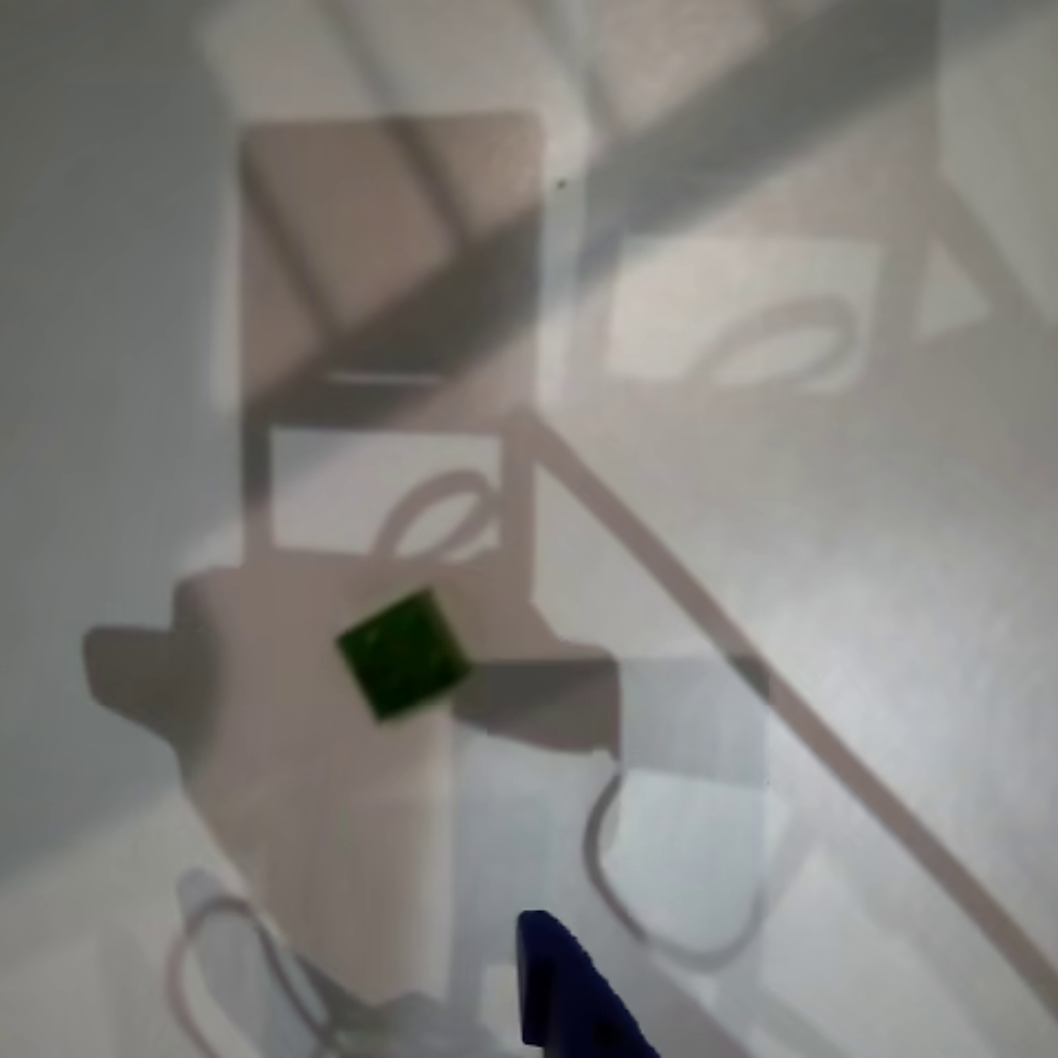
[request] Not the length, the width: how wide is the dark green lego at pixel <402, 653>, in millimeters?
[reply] Approximately 20 mm
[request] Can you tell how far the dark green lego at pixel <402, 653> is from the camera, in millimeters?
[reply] Approximately 135 mm
